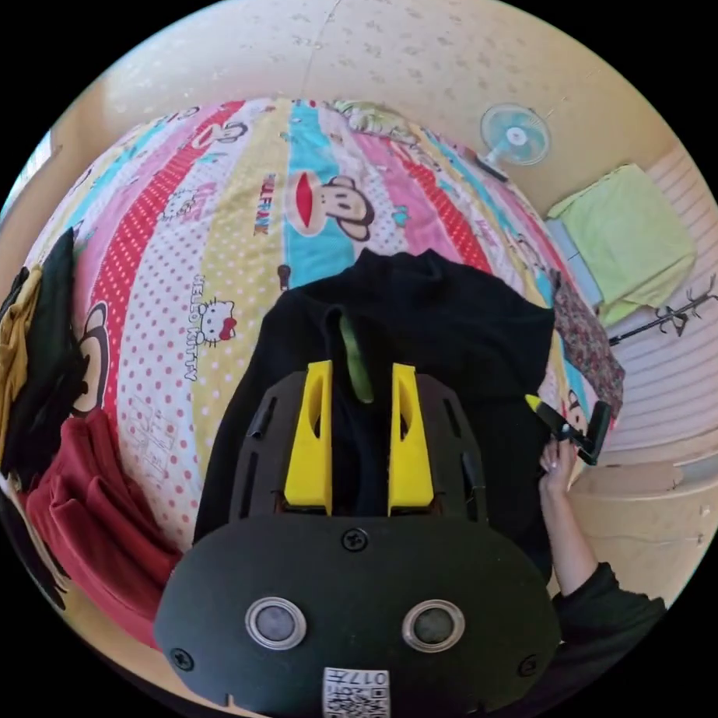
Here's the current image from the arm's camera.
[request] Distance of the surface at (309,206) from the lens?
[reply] around 32.4cm
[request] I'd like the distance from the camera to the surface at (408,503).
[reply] around 5.8cm
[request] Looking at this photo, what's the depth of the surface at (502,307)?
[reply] around 33.6cm
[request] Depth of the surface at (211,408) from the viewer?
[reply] around 19.0cm
